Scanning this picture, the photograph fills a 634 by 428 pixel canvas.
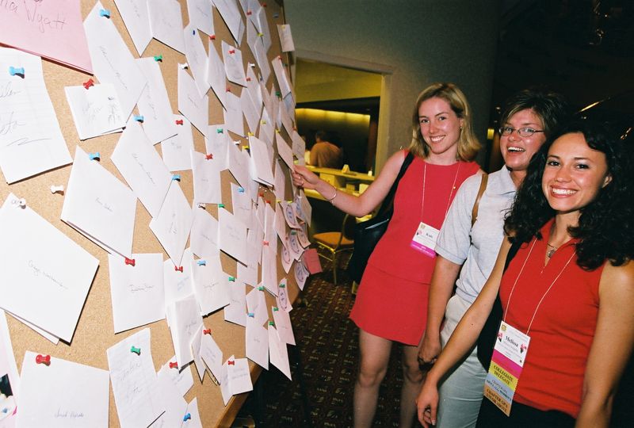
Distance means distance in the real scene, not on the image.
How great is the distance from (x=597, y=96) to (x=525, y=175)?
7545 millimetres

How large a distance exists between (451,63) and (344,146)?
248 inches

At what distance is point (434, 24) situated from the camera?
167 inches

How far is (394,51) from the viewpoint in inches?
157

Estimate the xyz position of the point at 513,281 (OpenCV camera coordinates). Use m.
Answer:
(0.58, 0.20, 1.07)

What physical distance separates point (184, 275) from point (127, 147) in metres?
0.28

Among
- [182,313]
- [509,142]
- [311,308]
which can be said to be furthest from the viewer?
[311,308]

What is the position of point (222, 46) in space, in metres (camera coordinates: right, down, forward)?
(-0.27, -0.47, 1.03)

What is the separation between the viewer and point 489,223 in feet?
4.04

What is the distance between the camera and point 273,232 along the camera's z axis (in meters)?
1.33

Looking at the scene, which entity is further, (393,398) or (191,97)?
(393,398)

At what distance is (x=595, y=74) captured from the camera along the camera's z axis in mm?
6668

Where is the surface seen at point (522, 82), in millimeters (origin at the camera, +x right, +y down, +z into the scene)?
(4124, -2630, 7320)

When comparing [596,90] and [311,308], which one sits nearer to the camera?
[311,308]

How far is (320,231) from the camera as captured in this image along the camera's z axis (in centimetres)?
570

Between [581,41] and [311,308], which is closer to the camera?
[311,308]

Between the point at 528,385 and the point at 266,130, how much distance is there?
1.14 meters

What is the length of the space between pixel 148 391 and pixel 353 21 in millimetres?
3820

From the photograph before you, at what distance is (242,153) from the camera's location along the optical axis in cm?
111

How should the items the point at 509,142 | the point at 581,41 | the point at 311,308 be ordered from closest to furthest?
the point at 509,142, the point at 311,308, the point at 581,41

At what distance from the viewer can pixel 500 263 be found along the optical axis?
1.14m

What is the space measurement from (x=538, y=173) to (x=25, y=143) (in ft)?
4.00

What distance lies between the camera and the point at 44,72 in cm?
48
